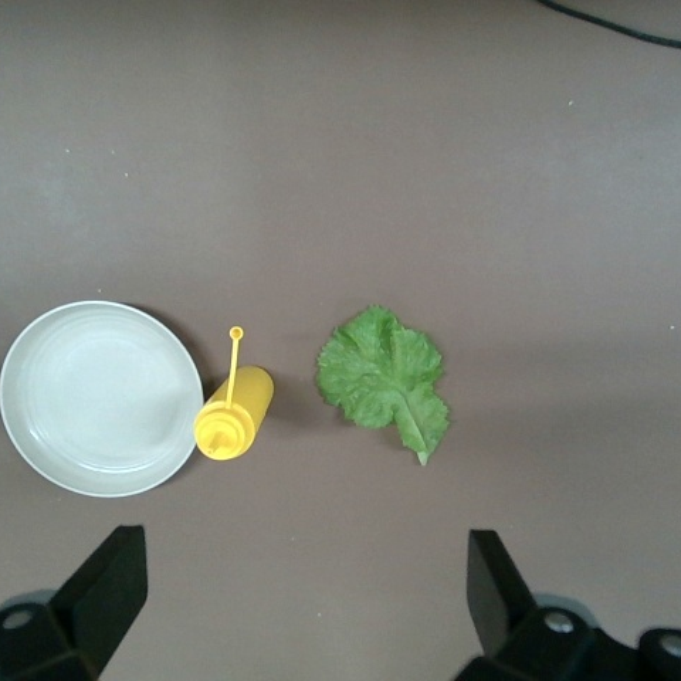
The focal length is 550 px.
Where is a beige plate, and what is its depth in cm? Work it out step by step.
Location: (101, 399)
Edge pixels: (81, 494), (118, 303)
Span in the image = sqrt((118 - 81)**2 + (494 - 303)**2) = 195 px
Real span ~ 19.8 cm
Depth = focal length * real span / span in the image = 550 * 19.8 / 195 = 55.8 cm
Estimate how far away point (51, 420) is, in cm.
55.1
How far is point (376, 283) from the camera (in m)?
0.547
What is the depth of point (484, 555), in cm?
13.2
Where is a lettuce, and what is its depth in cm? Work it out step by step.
Location: (383, 378)
Edge pixels: (329, 339), (448, 418)
Span in the image = sqrt((448 - 329)**2 + (418 - 339)**2) = 143 px
Real span ~ 14.7 cm
Depth = focal length * real span / span in the image = 550 * 14.7 / 143 = 56.5 cm
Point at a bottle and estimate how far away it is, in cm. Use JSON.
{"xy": [234, 412], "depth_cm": 42.1}
